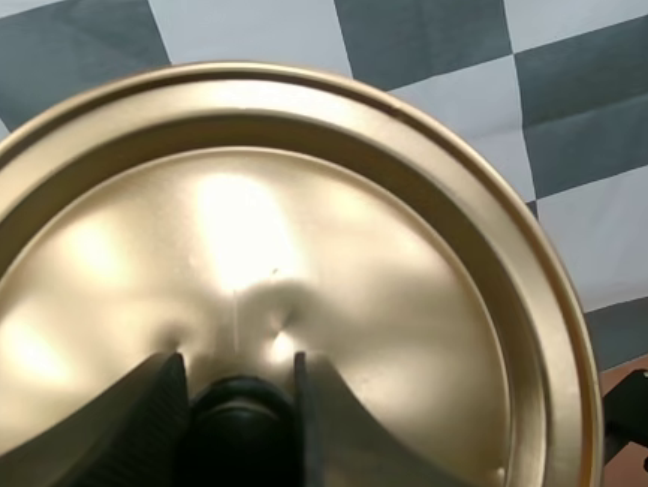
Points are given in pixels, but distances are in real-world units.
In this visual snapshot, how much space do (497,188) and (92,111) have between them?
0.352 ft

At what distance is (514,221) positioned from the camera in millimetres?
154

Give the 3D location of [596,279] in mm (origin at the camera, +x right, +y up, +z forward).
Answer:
(300, -39, 652)

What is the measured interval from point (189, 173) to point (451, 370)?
0.288ft

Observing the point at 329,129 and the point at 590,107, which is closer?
the point at 329,129

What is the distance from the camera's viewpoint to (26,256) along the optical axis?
0.496 feet

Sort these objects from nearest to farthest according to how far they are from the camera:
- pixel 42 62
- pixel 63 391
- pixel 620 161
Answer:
pixel 63 391, pixel 42 62, pixel 620 161

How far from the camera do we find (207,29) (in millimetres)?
509

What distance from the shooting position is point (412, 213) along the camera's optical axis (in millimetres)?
158

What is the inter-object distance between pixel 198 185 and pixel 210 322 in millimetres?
37

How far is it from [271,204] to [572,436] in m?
0.097

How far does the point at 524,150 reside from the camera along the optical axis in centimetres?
59.2

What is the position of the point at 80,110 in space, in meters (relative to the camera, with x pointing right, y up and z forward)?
(-0.063, 0.034, 0.147)

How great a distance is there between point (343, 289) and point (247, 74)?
6.2cm

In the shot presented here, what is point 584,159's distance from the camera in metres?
0.602

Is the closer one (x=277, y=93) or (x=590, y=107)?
(x=277, y=93)

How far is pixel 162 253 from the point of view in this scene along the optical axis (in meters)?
0.153

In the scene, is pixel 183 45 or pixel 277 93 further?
pixel 183 45

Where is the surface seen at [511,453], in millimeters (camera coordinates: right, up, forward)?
(49, -55, 154)

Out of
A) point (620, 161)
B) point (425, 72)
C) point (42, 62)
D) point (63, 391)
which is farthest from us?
point (620, 161)

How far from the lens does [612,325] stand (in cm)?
67.5

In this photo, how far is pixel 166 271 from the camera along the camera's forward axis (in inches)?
6.01

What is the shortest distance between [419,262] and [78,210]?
93 mm
